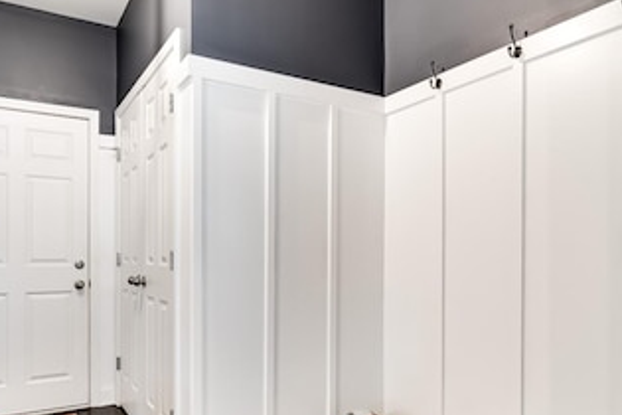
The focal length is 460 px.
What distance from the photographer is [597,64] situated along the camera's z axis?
1772mm

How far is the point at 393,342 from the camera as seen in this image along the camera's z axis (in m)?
2.36

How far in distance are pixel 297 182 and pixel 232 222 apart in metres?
0.38

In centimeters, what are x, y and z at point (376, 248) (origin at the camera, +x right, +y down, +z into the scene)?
(30, 22, 242)

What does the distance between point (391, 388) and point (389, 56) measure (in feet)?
5.60

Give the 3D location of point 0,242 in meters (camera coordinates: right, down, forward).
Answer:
(-1.95, 0.22, 2.63)

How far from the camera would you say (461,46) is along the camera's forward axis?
7.31 ft

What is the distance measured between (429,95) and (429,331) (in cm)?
108

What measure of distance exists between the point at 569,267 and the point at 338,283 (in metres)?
0.93

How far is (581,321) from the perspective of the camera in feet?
5.62

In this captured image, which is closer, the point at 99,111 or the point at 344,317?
the point at 344,317

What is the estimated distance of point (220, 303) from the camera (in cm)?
191

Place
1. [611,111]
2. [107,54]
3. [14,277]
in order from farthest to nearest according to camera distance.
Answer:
[107,54], [14,277], [611,111]

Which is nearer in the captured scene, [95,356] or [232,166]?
[232,166]

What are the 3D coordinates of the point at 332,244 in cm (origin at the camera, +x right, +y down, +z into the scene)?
(8, 19, 226)

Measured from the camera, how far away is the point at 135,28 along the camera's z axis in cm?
280

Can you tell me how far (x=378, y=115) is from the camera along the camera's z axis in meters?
2.51

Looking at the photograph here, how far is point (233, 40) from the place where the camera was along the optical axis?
2087 mm

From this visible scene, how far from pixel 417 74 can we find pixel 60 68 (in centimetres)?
227

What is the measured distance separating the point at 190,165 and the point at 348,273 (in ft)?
3.07

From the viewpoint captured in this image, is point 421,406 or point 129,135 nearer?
point 421,406

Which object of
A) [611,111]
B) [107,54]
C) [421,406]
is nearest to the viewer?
[611,111]

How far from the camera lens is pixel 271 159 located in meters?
2.11
